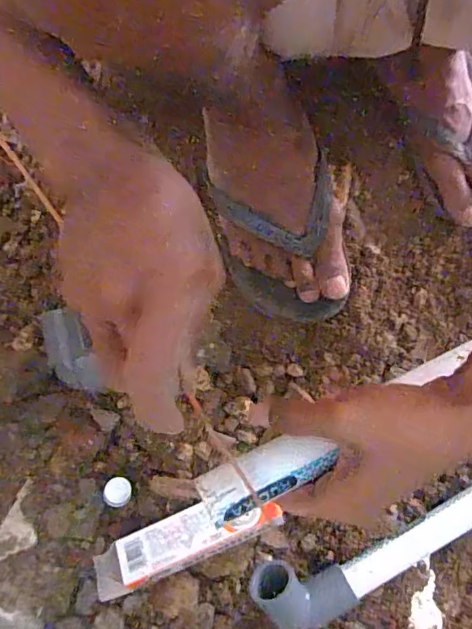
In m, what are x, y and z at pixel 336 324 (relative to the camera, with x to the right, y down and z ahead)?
(0.095, 0.010, 0.477)

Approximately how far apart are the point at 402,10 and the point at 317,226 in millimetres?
161

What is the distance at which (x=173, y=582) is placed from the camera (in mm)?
461

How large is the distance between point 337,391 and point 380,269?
12.5cm

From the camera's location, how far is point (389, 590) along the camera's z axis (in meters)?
0.464

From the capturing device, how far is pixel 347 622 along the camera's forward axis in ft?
1.504

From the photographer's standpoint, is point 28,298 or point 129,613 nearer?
point 129,613

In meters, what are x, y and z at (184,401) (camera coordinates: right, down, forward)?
(-0.045, 0.080, 0.471)

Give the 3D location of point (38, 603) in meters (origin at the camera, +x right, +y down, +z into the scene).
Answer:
(-0.174, 0.257, 0.460)

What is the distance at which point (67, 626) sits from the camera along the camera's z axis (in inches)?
18.04

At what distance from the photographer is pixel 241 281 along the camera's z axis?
0.473 metres

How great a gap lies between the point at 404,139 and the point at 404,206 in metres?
0.061

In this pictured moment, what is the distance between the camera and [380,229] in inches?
19.63

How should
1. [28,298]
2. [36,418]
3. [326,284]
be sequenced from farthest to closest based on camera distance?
[28,298] → [36,418] → [326,284]

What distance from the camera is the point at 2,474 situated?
0.490 m

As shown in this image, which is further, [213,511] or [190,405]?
[190,405]

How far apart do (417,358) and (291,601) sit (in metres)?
0.263

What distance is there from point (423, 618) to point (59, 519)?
0.355m

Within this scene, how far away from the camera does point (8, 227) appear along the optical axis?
0.610m

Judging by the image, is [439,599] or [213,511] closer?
[213,511]

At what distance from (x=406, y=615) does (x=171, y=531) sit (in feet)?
0.780

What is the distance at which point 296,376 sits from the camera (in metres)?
0.494

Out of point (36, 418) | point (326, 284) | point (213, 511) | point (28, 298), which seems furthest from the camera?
point (28, 298)
